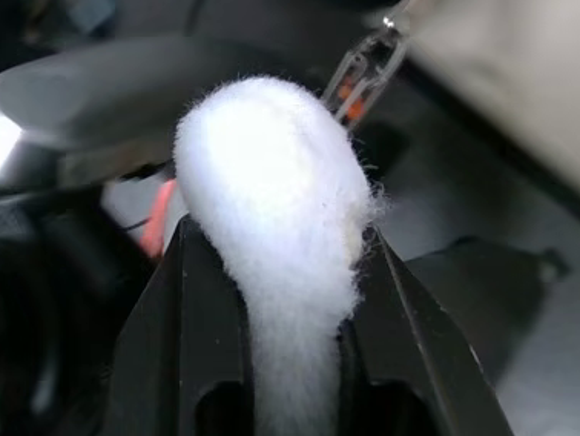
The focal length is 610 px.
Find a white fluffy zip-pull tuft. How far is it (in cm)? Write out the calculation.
Location: (272, 181)
Edge pixels: (251, 78), (335, 434)
Span in pixels = √((335 - 251)² + (434 - 78)²) = 366 px
Actual span ≈ 4.6 cm
Distance = focal length · actual span / span in pixels = 610 · 4.6 / 366 = 7.7 cm
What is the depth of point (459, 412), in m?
0.059
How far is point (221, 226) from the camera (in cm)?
7.3
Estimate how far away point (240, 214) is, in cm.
7.1
